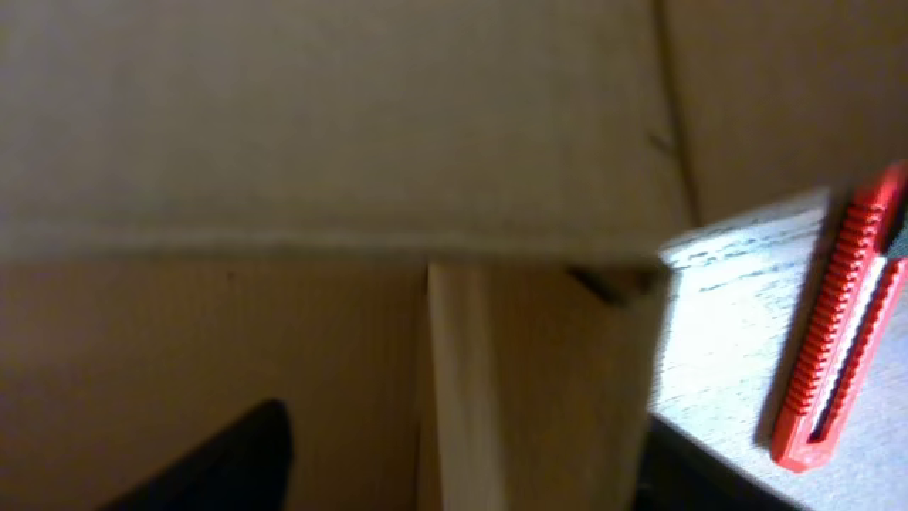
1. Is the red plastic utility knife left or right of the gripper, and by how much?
right: 14.2cm
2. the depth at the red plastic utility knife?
about 15.7cm
